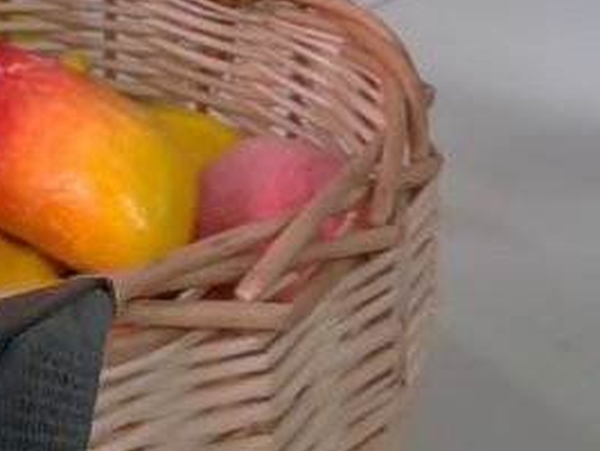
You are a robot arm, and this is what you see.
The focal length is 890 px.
Q1. Is the surface at [66, 177] at a shallower depth than the surface at [244, 409]?
A1. No

Q2. Compute the norm of the vector from the surface at [66, 177] to the pink peach seen at [280, 188]. (in cm) Answer in a sentence.
A2. The distance from the surface at [66, 177] to the pink peach seen at [280, 188] is 5.4 centimetres.

Q3. camera to the pink peach seen at [280, 188] distance pls
(in cm) Answer in a sentence.
A3. The depth of the pink peach seen at [280, 188] is 23.0 centimetres.

Q4. Where along the depth axis is the surface at [111, 163], counting from the camera? (in cm) Answer in a sentence.
A4. The camera sees the surface at [111, 163] at a depth of 22.4 centimetres.

Q5. The surface at [280, 350] closer than 20 centimetres to the lens?
A5. Yes

